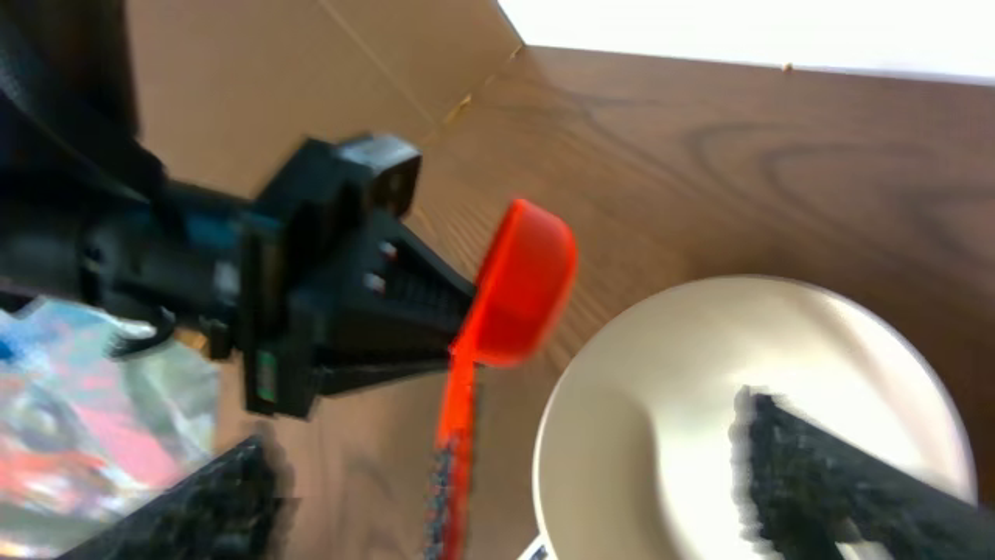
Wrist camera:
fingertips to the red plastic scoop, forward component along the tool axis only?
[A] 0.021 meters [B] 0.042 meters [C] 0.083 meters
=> C
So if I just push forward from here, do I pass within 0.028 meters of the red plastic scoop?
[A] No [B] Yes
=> B
